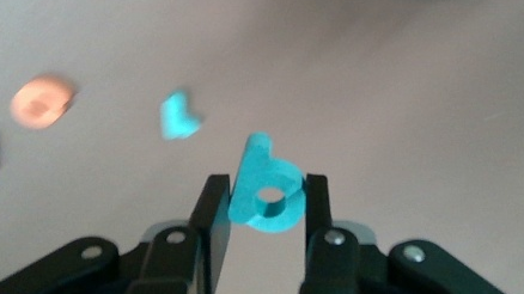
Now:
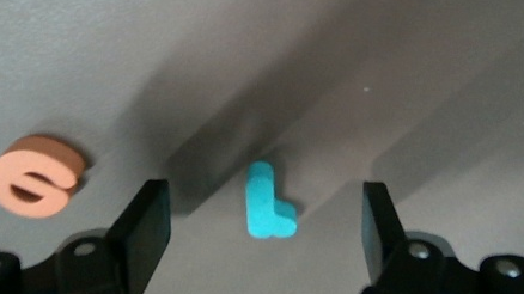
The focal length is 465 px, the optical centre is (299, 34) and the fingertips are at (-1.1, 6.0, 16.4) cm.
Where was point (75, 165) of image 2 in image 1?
[67, 94]
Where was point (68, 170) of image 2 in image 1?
[62, 97]
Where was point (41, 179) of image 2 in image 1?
[43, 103]
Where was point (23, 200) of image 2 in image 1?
[31, 116]
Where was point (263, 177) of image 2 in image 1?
[180, 98]
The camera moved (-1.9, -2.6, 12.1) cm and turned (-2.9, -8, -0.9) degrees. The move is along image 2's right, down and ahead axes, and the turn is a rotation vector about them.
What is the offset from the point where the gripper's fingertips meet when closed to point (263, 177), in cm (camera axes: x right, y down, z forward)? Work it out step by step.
Same point in image 1: (180, 98)
Lens distortion: small
With the camera's turn undone = (180, 98) rotated by (2.9, 8, 0.9) degrees = (247, 72)
Shift in y = 72 - 177 = -105 px
Pixels from centre = 72 - 34 = 38 px
Depth = (focal length × move down - pixels from centre × move ahead) / shift = (465 × (-2.6) - 38 × 12.1) / (-105) = (-1209 - 459.8) / (-105) = -1668.8 / (-105) = 15.9 cm
Right of the camera = (x - centre x) × depth / focal length = (263 - 299) × 15.9 / 465 = -1.2 cm
Down from the camera = (y - centre y) × depth / focal length = (177 - 34) × 15.9 / 465 = 4.9 cm
From the fingertips = (right, down, depth) - fingertips = (-1.2, 4.9, 15.9) - (-1.1, 6.0, 16.4) = (-0.1, -1.1, -0.5) cm
Would the fingertips close on that exact spot? maybe
